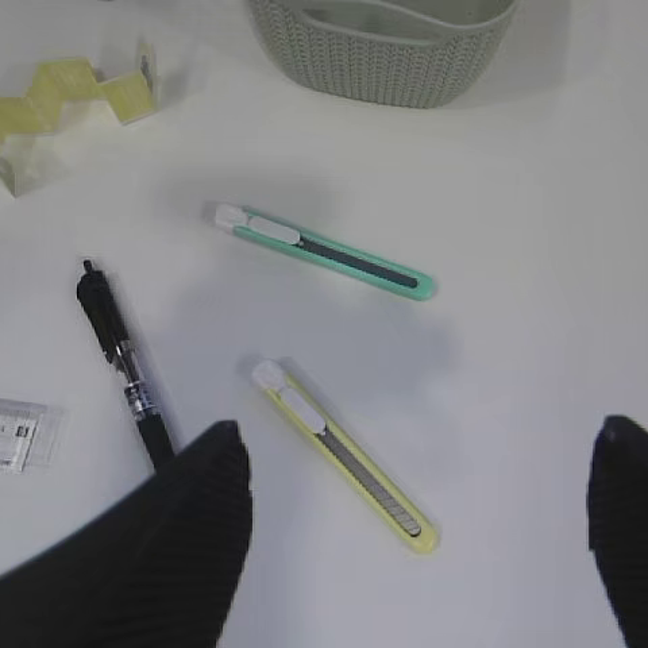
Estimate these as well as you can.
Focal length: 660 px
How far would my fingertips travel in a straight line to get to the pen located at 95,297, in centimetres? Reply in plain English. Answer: The pen located at 95,297 is located 28.5 centimeters from the end effector's fingertips.
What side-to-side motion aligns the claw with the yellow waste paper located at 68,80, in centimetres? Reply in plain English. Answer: The lateral move that lines the hand up with the yellow waste paper is 19.0 centimeters left.
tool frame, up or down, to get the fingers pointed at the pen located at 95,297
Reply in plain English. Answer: To aim directly at the pen located at 95,297, the end effector must shift, in its own frame, down.
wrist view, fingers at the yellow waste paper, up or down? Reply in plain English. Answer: In this camera frame, the fingers aim at the yellow waste paper once they move up.
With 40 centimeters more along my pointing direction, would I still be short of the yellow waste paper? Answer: no
